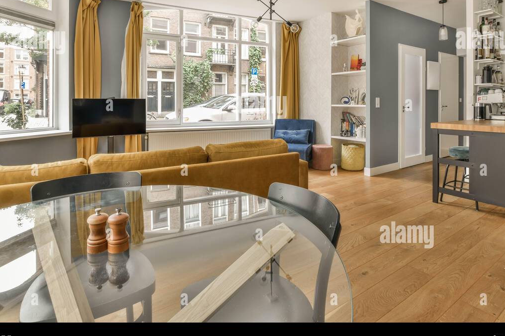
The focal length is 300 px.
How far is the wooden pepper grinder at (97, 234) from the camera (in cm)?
94.8
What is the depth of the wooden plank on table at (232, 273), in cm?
81.2
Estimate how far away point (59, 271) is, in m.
0.777
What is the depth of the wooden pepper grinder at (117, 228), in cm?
94.2
